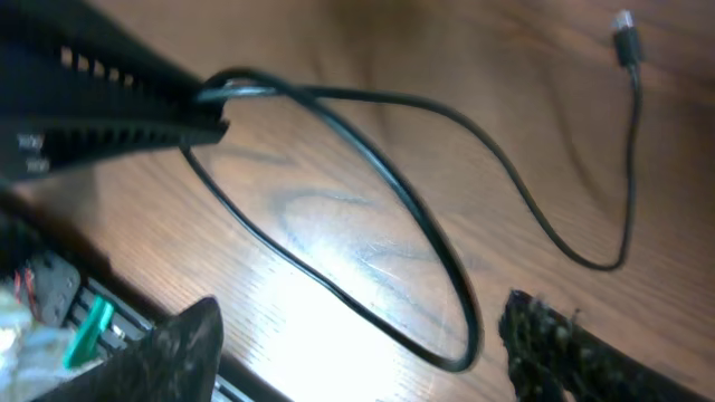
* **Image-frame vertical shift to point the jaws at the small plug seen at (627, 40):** up
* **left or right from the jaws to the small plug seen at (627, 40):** right
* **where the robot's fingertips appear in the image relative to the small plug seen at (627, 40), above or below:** below
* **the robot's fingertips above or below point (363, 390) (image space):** above
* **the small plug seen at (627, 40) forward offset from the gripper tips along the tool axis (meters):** 0.234
